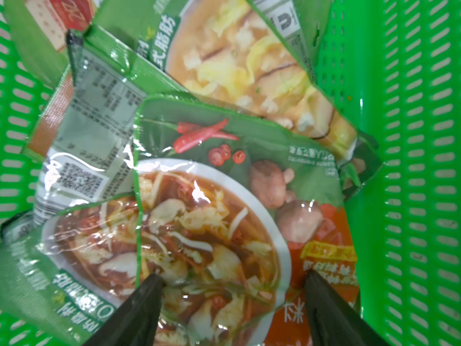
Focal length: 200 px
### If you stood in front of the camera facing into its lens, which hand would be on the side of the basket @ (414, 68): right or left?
left

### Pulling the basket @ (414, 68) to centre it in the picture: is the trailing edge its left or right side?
right

